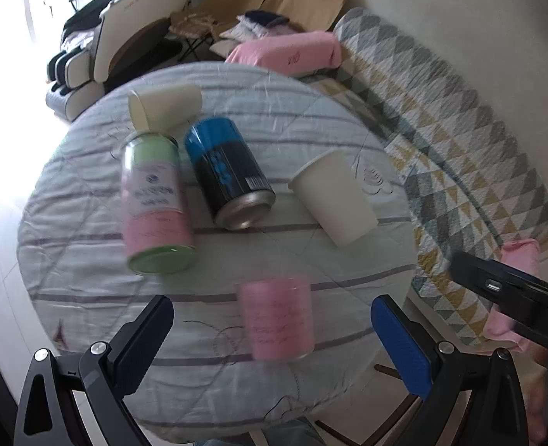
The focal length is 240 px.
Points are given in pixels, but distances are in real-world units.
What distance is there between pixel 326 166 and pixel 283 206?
2.84 inches

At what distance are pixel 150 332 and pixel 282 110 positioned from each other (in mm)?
352

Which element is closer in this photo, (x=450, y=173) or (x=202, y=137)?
(x=202, y=137)

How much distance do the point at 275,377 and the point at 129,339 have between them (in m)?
0.170

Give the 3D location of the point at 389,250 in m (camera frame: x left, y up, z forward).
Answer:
(-0.148, -0.034, 0.279)

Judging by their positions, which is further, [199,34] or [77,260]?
[199,34]

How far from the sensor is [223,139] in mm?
227

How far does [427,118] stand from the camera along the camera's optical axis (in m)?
0.904

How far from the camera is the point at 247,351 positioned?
20.0 centimetres

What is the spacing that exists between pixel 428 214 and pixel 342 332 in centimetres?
79.4

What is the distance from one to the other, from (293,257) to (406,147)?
3.358ft

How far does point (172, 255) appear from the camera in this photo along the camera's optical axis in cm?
18.4

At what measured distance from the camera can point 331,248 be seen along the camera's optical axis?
0.864ft

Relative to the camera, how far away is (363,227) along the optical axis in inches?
9.32

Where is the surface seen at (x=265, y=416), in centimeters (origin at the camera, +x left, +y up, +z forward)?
(0.7, -18.5, 17.4)

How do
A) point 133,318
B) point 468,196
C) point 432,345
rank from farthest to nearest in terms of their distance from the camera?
1. point 468,196
2. point 133,318
3. point 432,345

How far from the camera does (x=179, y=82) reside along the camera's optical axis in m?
0.340

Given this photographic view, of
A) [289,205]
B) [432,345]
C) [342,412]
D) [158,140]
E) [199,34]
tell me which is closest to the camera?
[432,345]

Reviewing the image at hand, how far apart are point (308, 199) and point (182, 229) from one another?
0.128 m

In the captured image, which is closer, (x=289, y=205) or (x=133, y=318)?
(x=133, y=318)

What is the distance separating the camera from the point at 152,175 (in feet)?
0.619

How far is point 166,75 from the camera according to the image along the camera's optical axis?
34.6 cm

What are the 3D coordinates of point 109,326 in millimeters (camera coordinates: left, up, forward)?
(162, -101, 178)
